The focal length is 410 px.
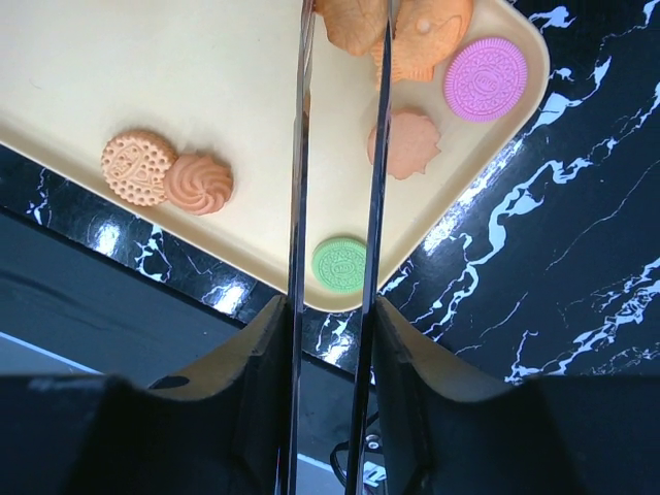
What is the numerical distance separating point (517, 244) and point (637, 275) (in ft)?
0.32

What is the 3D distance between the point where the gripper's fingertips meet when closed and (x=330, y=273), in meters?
0.14

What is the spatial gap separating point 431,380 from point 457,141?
204 mm

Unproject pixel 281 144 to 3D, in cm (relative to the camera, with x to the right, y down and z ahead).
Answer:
(-3.3, -6.7, 25.3)

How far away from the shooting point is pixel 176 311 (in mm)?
328

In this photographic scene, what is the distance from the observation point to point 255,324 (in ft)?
0.37

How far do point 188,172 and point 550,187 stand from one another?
0.23 metres

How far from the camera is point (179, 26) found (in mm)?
221

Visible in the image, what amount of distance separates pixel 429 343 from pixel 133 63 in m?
0.23

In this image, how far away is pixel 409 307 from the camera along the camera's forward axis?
12.54 inches

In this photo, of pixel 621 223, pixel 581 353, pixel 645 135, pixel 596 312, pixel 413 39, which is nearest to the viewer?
pixel 413 39

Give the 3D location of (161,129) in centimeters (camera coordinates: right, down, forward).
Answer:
(-10.8, -7.6, 25.0)

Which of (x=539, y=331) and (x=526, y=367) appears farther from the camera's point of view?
(x=526, y=367)

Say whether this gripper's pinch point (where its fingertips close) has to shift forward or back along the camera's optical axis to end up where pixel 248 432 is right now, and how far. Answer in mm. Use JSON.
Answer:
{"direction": "back", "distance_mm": 84}

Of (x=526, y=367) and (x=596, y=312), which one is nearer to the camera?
(x=596, y=312)

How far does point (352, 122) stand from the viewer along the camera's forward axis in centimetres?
24.3

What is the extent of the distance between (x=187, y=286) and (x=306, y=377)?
13.3 centimetres

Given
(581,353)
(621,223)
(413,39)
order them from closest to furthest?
1. (413,39)
2. (621,223)
3. (581,353)

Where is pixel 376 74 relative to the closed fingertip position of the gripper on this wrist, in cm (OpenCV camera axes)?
(2.6, -11.8, 7.4)

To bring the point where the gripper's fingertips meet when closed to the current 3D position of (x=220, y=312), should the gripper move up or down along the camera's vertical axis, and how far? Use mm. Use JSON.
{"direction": "down", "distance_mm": 30}

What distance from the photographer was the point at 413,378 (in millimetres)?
76

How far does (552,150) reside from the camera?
250 mm

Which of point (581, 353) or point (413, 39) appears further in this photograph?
point (581, 353)

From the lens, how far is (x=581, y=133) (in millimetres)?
244

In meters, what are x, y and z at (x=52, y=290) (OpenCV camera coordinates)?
(-0.226, 0.031, 0.321)

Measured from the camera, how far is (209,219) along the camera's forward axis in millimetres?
282

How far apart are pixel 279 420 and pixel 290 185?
18.7 cm
